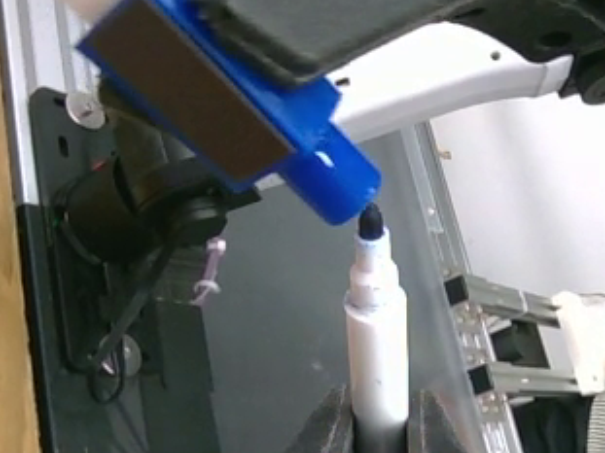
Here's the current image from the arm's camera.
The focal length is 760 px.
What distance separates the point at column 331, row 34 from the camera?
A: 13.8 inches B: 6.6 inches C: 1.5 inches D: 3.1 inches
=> D: 3.1 inches
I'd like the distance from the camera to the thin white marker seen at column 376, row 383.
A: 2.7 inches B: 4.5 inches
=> B: 4.5 inches
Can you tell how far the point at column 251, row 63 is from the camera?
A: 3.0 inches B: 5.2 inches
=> A: 3.0 inches
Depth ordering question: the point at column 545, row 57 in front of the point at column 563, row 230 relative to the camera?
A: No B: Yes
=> B: Yes
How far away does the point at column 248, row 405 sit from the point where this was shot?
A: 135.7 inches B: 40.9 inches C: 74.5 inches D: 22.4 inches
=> D: 22.4 inches
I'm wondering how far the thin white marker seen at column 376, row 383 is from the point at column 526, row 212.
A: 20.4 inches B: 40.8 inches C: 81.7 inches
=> C: 81.7 inches
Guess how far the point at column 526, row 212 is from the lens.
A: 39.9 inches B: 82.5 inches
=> B: 82.5 inches
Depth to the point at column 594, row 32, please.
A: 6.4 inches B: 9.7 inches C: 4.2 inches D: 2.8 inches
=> A: 6.4 inches
